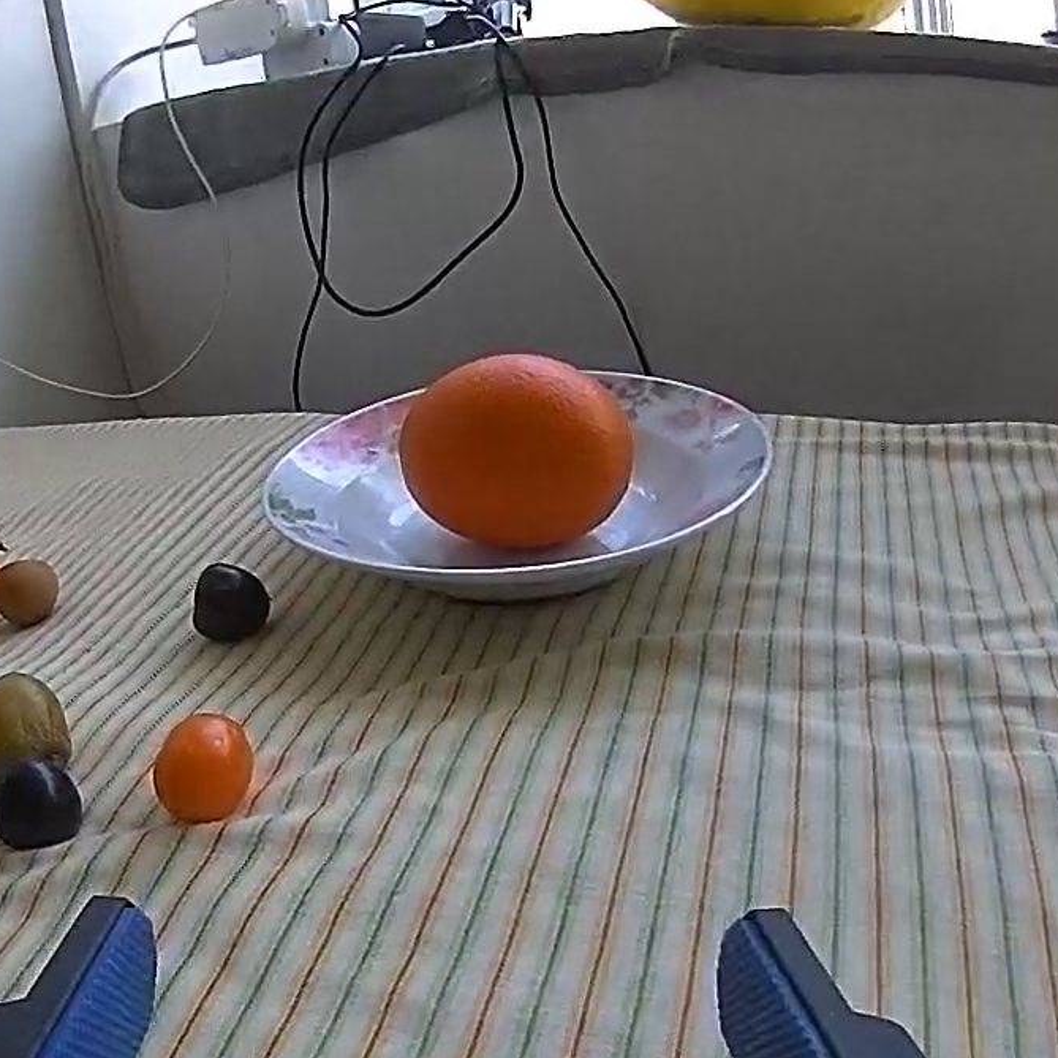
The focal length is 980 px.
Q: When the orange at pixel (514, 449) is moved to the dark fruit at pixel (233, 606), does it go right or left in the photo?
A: left
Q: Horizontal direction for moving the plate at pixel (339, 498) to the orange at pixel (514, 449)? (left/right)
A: right
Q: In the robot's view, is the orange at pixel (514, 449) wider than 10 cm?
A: nope
